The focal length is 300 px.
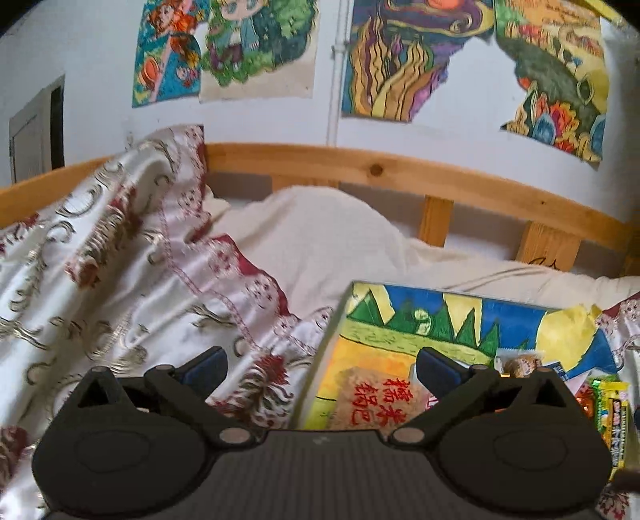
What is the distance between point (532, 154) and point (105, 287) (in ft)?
2.249

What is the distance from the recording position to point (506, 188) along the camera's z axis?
1.269 feet

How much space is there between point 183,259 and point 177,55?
540 millimetres

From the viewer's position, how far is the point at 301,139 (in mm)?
512

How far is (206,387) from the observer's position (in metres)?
0.111

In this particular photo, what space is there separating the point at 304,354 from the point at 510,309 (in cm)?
26.8

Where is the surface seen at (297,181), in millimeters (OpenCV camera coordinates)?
(-43, -163, 484)

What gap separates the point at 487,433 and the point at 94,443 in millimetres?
89

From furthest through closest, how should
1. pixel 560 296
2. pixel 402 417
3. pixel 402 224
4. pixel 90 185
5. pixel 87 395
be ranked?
1. pixel 402 224
2. pixel 560 296
3. pixel 90 185
4. pixel 402 417
5. pixel 87 395

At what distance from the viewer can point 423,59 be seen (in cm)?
38.6

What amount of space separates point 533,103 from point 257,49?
20.83 inches

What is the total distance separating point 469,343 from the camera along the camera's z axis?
1.040 ft

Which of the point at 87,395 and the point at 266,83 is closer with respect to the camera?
the point at 87,395

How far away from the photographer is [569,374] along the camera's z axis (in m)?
0.246

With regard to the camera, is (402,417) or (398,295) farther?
(398,295)

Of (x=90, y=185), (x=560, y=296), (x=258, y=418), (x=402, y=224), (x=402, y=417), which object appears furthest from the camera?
(x=402, y=224)

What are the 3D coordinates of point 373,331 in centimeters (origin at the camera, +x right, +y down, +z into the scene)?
(6.0, 6.3, 34.3)

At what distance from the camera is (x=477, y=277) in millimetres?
385

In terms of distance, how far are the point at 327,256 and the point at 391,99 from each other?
0.991 ft

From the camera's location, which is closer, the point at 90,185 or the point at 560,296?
the point at 90,185

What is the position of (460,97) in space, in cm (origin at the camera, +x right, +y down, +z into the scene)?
(23.8, -31.1, 40.1)

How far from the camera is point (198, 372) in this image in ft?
0.348

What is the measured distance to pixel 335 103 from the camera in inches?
18.29
